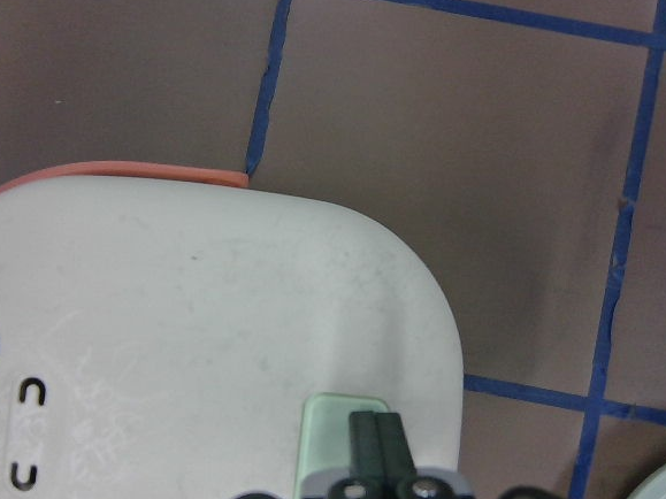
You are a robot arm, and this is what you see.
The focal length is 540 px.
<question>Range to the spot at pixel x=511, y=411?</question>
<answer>34.3cm</answer>
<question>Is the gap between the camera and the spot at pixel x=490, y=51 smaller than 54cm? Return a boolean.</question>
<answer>true</answer>
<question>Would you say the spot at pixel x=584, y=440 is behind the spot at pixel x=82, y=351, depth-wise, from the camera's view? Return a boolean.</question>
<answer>true</answer>
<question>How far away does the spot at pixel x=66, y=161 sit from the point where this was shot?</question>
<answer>35.1cm</answer>
